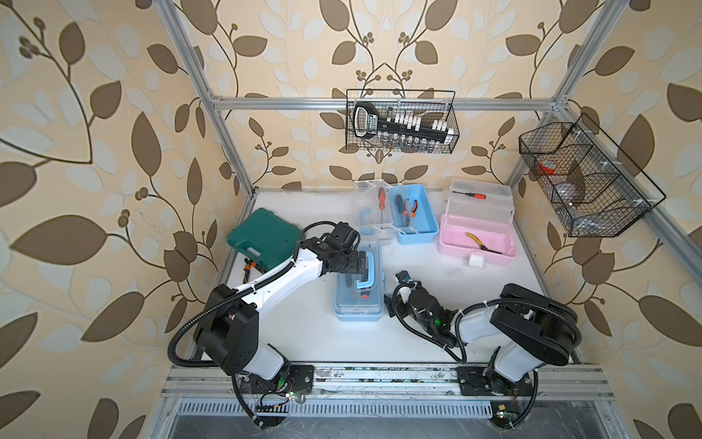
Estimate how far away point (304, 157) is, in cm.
113.2
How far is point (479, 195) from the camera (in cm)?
104.4
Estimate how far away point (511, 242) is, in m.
0.972
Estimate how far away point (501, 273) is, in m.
0.973
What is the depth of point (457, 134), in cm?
84.0
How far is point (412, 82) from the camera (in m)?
0.888
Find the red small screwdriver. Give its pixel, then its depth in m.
(481, 196), 1.042 m
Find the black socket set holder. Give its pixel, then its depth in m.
(368, 124), 0.880 m
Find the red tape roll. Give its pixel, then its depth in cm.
(548, 166), 82.0 cm
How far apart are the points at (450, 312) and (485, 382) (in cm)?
22.7
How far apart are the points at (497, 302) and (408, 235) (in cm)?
49.1
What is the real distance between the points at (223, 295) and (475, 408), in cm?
70.3
